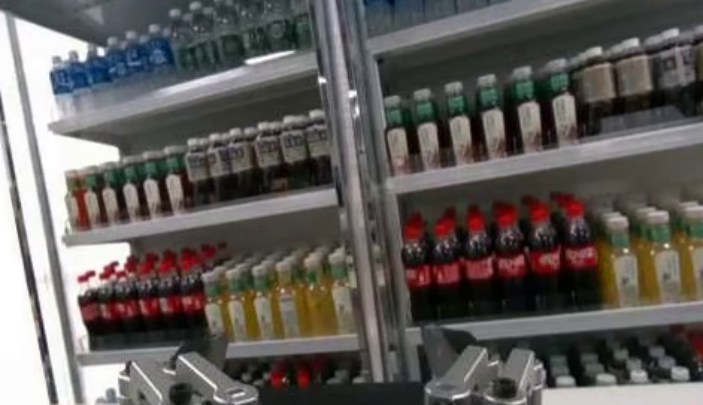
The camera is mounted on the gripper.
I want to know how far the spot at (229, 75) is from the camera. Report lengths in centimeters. 131.1 cm
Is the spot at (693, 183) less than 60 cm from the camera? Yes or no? No
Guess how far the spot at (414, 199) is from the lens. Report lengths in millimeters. 1457 mm
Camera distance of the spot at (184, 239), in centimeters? 166.8 cm
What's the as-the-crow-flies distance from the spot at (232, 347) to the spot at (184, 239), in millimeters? 544 mm
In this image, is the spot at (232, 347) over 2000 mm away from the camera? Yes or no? No
